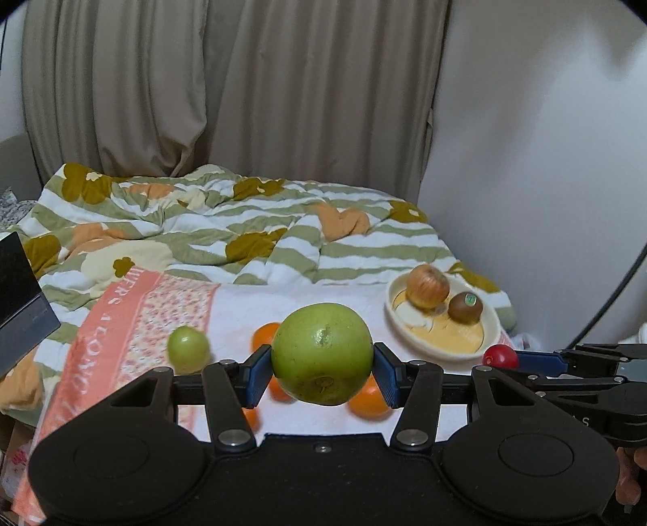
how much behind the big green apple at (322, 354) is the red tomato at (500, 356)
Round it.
7 cm
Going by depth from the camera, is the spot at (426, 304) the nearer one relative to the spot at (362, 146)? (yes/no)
yes
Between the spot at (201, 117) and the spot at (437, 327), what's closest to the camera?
the spot at (437, 327)
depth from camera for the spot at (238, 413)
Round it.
7 cm
